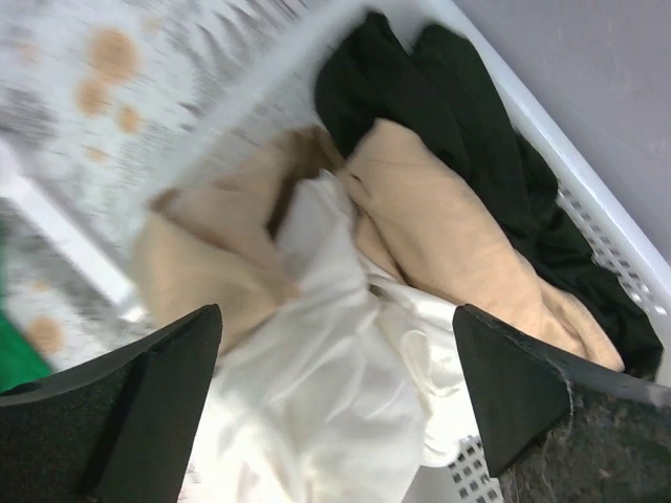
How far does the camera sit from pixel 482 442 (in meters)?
0.121

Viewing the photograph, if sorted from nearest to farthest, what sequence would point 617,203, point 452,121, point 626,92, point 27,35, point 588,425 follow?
point 588,425
point 626,92
point 452,121
point 617,203
point 27,35

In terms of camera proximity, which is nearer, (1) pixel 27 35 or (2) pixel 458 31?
(2) pixel 458 31

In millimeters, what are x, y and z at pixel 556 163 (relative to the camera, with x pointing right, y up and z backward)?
(136, 58, -256)

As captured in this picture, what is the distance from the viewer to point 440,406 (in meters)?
0.260

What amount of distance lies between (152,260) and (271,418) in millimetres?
117

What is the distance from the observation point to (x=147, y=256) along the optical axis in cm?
24.5

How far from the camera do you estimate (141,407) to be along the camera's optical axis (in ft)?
0.295

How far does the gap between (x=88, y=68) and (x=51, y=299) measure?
0.732ft

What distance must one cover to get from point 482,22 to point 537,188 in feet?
0.343

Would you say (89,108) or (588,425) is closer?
(588,425)

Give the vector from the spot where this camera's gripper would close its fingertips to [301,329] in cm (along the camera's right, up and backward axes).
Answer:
(-1.9, -1.9, -6.2)

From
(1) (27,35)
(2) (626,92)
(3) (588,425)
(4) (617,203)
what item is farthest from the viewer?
(1) (27,35)

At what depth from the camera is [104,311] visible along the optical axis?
0.402 meters

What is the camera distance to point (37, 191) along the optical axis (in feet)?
1.195

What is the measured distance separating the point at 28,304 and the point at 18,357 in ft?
0.176

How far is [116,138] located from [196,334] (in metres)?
0.321

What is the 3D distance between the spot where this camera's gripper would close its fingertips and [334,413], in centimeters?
7.6

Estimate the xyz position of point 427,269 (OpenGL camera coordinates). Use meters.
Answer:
(0.054, -0.008, -0.250)

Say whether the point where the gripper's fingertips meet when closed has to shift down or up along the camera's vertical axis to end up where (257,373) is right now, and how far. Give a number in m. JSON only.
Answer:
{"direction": "down", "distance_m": 0.038}

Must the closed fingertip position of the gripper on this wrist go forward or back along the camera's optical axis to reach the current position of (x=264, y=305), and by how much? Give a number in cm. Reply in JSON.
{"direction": "forward", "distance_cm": 6.6}

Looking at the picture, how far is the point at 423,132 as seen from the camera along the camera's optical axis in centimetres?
23.3

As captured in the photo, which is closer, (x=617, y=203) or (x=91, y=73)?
(x=617, y=203)

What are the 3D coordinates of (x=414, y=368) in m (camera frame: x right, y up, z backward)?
(0.042, -0.062, -0.226)

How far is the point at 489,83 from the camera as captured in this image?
24.4 centimetres

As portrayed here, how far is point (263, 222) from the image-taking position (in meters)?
0.248

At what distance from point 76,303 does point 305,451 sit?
1.053 feet
